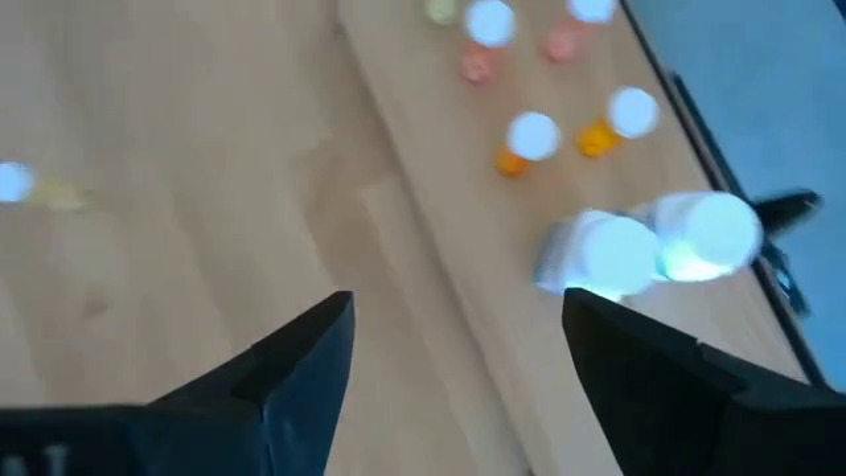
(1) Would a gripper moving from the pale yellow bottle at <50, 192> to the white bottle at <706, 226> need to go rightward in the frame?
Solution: Yes
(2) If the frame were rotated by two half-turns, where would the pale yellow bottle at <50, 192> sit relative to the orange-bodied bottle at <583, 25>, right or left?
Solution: Left
